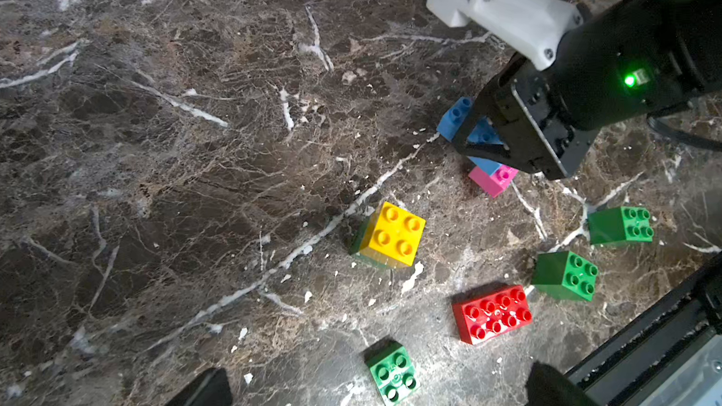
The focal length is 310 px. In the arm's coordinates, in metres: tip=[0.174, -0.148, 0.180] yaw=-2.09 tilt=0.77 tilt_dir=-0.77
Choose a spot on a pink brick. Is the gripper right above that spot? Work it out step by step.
Pink brick: pixel (494, 179)
Going straight down, the gripper lands at: (326, 326)
Error right in the picture ≈ 0.148 m
Error up in the picture ≈ 0.120 m
Picture right, in the arm's axes = (cos(yaw), sin(yaw)) = (cos(-2.09), sin(-2.09)) = (-0.496, -0.868)
Picture up, in the arm's axes = (-sin(yaw), cos(yaw)) = (0.868, -0.496)
Move = error right × picture right + error up × picture up = 0.148 × (-0.496, -0.868) + 0.120 × (0.868, -0.496) = (0.031, -0.188) m
New position = tip + move = (0.174, -0.148) + (0.031, -0.188) = (0.205, -0.336) m
Length of the move = √(0.031² + (-0.188)²) = 0.191 m
Lined up (within 0.02 m)? 0.191 ≥ 0.02, so no
